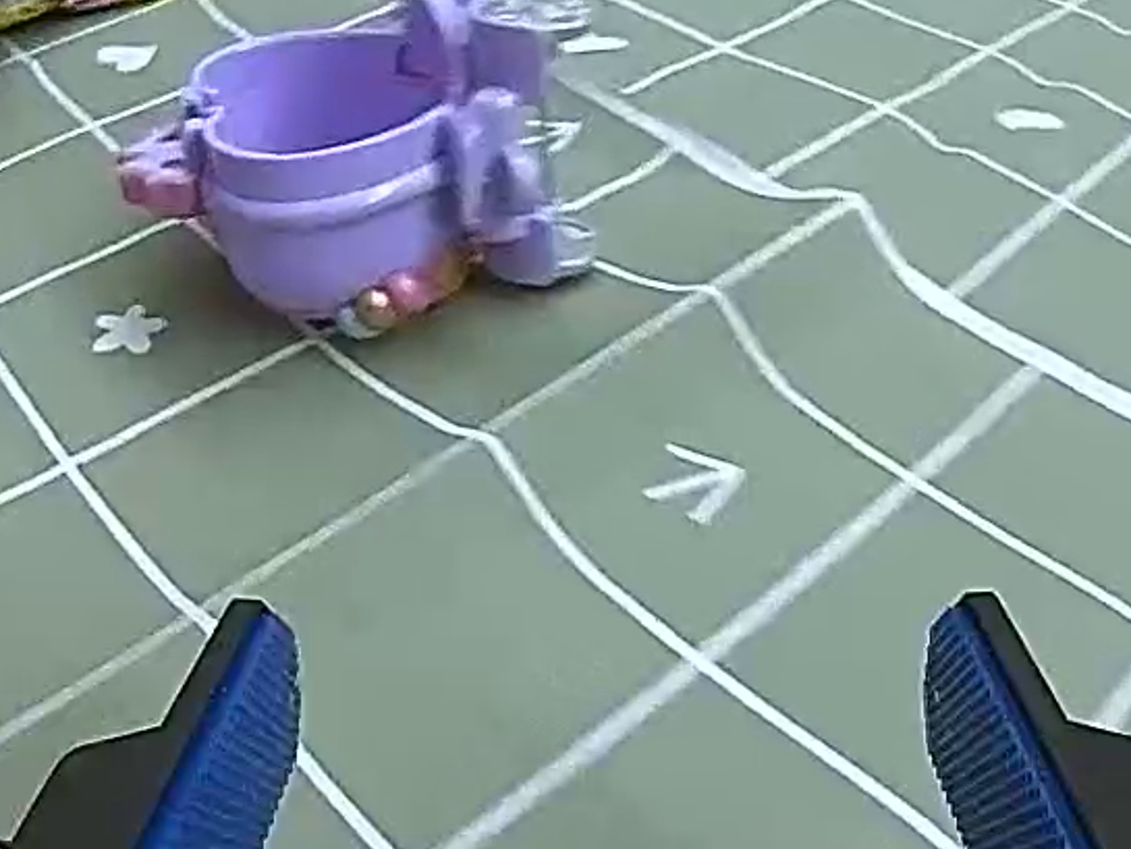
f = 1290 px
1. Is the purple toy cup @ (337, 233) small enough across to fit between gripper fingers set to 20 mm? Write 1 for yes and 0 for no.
0
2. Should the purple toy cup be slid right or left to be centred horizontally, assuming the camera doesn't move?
right
